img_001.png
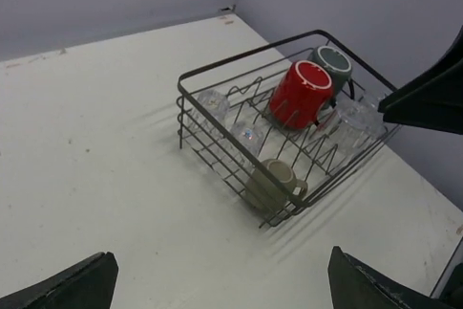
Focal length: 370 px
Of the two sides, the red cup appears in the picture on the right.
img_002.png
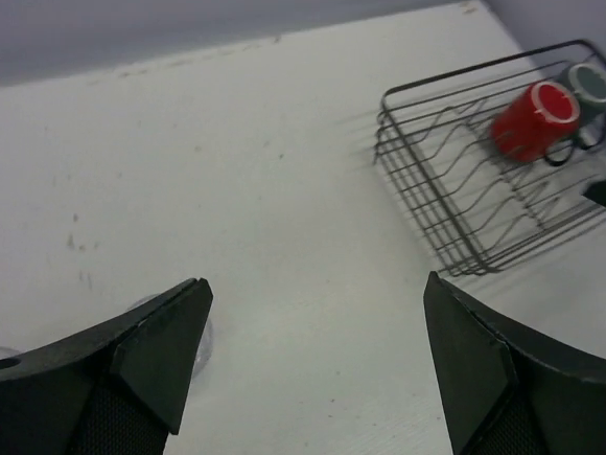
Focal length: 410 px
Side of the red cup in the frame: right.
